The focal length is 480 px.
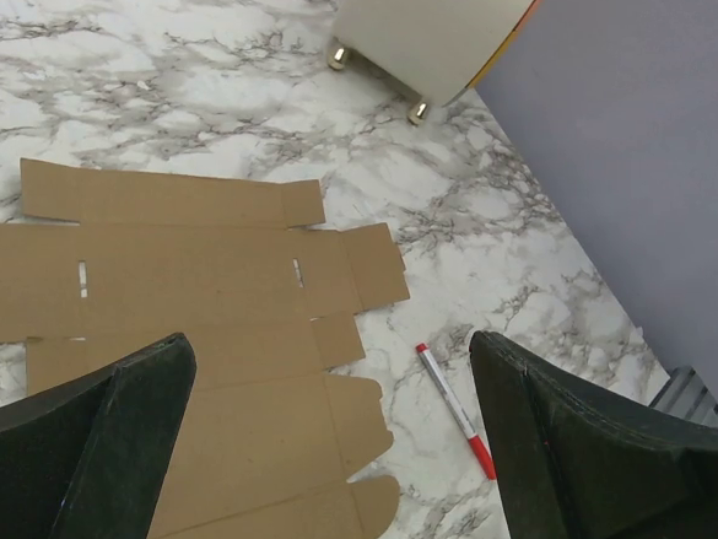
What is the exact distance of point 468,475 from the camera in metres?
0.43

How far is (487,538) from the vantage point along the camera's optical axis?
1.367 feet

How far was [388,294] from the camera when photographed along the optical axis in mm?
480

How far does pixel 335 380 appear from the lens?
414 mm

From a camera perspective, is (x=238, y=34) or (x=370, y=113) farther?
(x=370, y=113)

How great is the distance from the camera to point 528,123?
76.6 centimetres

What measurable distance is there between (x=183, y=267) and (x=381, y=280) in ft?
0.62

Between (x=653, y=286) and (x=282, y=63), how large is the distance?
23.65 inches

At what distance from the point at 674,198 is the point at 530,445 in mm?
688

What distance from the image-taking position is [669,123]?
63.3 cm

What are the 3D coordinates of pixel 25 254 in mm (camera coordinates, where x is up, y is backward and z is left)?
(10, -338, 238)

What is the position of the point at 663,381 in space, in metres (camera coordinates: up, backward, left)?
(-0.155, -0.662, -0.424)

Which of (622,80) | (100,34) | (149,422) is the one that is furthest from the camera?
(622,80)

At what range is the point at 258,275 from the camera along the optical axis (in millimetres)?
423

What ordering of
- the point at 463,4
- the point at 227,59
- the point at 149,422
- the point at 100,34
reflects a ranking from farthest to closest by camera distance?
the point at 227,59, the point at 463,4, the point at 100,34, the point at 149,422

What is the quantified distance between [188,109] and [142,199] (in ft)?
0.39

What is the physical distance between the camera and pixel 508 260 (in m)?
0.61

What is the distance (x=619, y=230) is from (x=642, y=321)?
14.5 centimetres

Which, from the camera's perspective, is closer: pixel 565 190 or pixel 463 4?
pixel 463 4

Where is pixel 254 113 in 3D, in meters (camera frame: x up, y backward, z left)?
(0.164, -0.511, 0.110)

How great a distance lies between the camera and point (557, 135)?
29.14 inches

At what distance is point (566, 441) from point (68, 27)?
53.6 centimetres

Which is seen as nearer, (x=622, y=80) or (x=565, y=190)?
(x=622, y=80)
